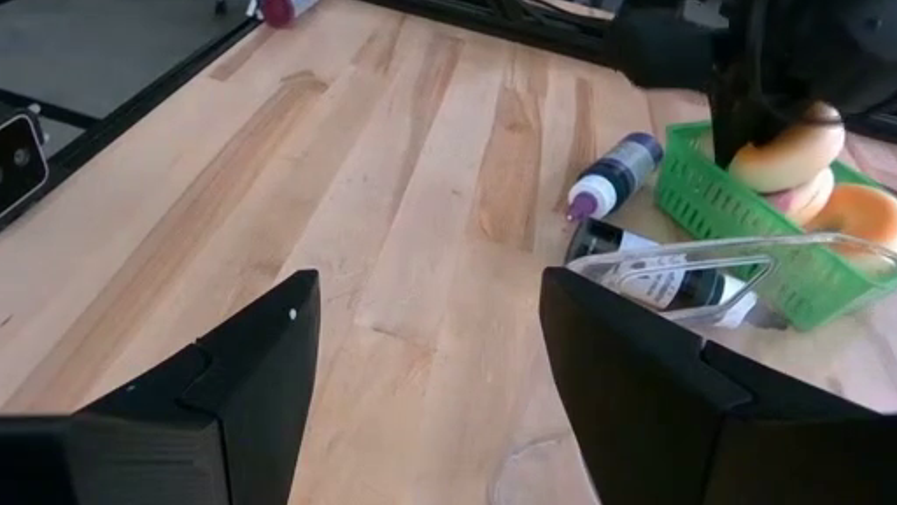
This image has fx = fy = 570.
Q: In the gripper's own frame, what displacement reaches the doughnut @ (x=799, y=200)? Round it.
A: 0.23m to the right; 0.06m down; 0.22m forward
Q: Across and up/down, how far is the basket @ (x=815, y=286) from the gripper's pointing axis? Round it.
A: 0.22m to the right; 0.10m down
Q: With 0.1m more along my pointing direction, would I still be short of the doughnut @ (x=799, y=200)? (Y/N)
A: Y
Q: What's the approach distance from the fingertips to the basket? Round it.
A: 0.18m
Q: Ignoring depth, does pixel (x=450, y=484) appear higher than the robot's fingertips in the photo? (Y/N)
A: N
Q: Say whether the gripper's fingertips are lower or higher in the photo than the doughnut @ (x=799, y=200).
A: lower
